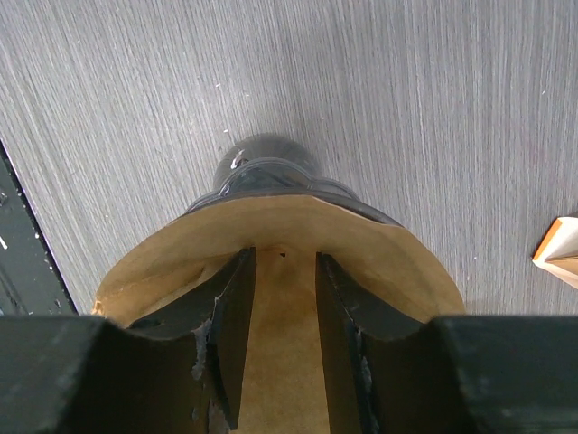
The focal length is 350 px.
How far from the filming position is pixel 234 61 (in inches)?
10.47

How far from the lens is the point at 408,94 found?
283 millimetres

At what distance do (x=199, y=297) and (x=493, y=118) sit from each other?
0.299 meters

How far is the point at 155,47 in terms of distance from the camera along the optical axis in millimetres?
259

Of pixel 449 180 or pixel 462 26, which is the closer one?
pixel 462 26

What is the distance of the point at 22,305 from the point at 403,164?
364 mm

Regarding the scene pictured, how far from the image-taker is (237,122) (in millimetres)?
281

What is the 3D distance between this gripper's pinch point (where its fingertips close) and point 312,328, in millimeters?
36

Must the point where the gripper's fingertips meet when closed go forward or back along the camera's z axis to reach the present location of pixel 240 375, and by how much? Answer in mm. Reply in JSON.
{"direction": "back", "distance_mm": 39}

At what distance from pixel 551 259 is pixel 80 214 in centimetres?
42.7

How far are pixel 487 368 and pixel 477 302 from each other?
373 millimetres

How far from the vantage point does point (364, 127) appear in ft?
0.948

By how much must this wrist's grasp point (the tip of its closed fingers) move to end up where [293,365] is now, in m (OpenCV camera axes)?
(0.004, 0.048, 0.008)

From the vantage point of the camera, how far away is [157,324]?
0.239ft

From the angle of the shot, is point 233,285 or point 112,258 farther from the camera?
point 112,258

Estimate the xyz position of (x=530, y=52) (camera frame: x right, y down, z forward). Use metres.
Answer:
(0.191, -0.130, 0.279)

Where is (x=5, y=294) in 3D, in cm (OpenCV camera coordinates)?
(-25.5, 7.0, 31.4)

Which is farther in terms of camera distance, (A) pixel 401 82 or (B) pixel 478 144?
(B) pixel 478 144

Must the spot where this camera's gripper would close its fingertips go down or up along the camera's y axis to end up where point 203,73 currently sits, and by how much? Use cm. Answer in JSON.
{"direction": "up", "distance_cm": 12.6}

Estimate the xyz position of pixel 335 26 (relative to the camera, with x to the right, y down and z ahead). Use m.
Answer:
(0.034, -0.142, 0.263)

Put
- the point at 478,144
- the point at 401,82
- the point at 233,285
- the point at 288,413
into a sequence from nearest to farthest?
the point at 233,285 → the point at 288,413 → the point at 401,82 → the point at 478,144

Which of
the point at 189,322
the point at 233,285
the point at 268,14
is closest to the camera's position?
the point at 189,322

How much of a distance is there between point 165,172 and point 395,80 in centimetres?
19.9

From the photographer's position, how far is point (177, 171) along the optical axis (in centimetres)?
29.0

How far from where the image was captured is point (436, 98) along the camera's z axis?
0.285 metres

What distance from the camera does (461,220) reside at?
32.3 cm

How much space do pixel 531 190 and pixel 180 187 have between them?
31.2 cm
